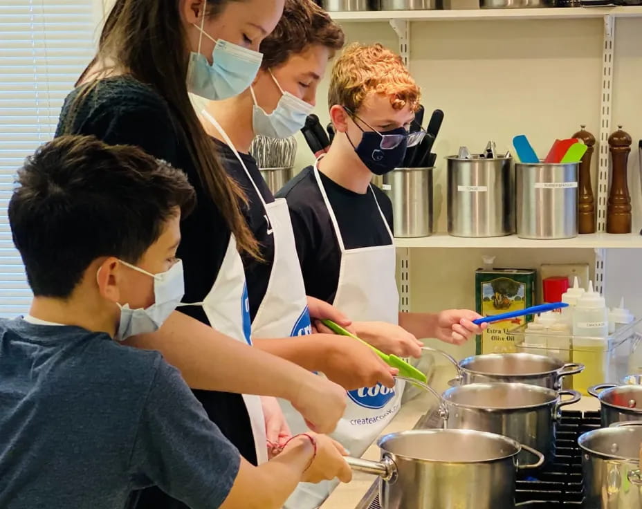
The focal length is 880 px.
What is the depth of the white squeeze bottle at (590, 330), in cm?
192.5
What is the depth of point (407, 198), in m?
2.387
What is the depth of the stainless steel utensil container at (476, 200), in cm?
236.1
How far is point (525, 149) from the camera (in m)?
2.371
